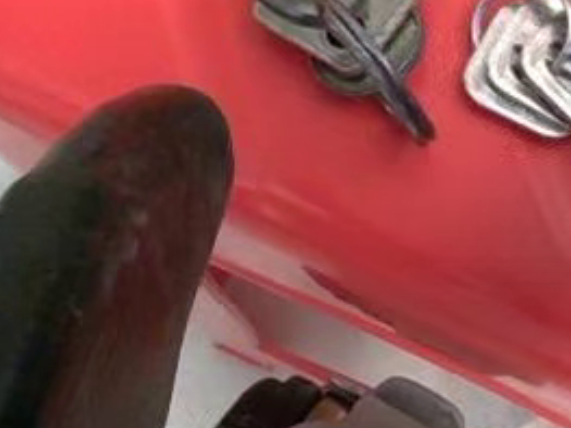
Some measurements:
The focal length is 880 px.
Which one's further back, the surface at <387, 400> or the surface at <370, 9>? surface at <387, 400>
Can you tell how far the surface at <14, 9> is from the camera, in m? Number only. 0.155
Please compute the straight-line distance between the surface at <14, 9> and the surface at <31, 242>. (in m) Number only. 0.097
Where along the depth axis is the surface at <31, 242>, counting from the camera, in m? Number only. 0.069
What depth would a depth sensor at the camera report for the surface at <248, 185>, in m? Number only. 0.140
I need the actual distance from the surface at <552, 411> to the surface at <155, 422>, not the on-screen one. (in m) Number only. 0.073
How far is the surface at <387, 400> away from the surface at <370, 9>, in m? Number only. 0.198
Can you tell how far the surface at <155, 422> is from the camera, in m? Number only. 0.084
